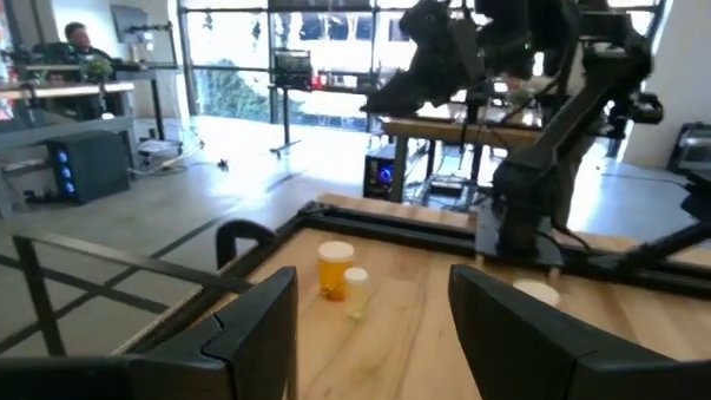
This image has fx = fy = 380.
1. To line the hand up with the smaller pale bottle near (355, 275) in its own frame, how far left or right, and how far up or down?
0.4 in to the right; 6.3 in down
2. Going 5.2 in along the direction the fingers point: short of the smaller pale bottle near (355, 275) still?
yes
